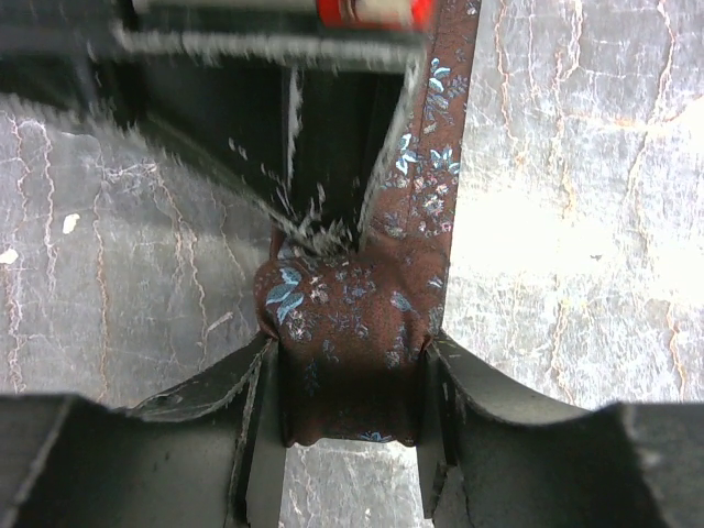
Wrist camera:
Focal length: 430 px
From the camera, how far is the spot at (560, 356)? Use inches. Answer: Looks like 6.7 in.
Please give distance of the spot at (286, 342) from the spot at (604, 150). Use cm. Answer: That's roughly 14.7 cm.
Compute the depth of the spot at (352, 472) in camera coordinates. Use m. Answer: Roughly 0.163 m.
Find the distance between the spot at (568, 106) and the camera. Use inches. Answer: Close to 6.8 in.
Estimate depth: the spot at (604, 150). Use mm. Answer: Maybe 173 mm.
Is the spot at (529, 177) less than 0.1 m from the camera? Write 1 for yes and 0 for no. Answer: 0
